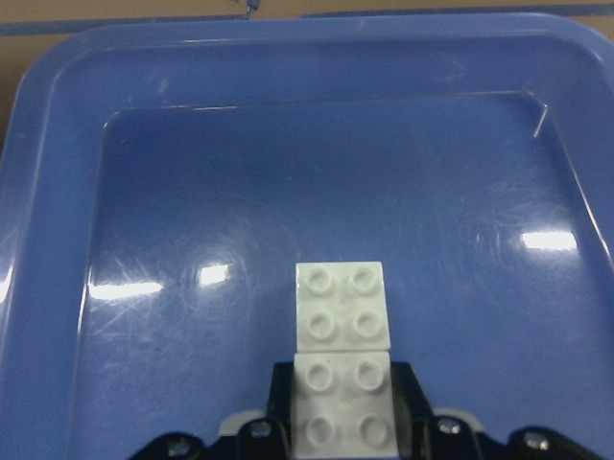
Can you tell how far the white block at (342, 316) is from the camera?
About 6 inches

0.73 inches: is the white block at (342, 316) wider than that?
Yep

